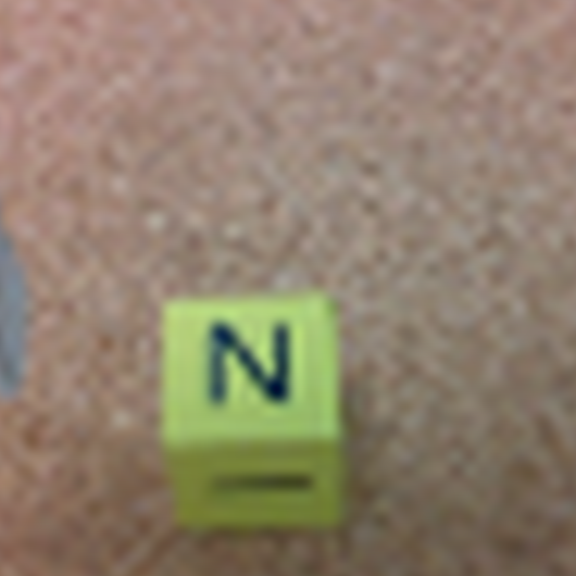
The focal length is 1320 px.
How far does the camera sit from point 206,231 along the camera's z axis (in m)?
0.326

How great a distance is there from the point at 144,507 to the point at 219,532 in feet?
0.056

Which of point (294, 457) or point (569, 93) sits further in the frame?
point (569, 93)

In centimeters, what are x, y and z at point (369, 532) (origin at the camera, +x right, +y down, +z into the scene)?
(1.7, 5.1, 27.4)

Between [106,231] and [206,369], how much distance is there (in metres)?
0.079

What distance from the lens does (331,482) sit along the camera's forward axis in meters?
0.260

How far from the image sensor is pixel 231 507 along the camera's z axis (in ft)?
0.869

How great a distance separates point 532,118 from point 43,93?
0.423 ft

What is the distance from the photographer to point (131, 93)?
0.354 m

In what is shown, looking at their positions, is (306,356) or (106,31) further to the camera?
(106,31)

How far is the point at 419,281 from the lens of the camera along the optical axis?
315mm

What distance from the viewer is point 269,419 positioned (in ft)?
0.827

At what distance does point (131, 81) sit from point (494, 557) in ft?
0.541

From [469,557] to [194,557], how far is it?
0.057 m

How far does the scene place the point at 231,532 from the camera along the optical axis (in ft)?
0.900

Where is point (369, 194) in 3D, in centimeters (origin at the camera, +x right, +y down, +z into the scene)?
(2.1, -2.4, 33.3)

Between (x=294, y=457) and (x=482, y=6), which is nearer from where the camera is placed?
(x=294, y=457)

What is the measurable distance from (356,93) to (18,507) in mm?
145

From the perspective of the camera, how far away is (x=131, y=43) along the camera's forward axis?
0.366 meters

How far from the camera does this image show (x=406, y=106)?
0.352 meters

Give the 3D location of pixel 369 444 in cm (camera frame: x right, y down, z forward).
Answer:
(1.8, 3.4, 28.7)
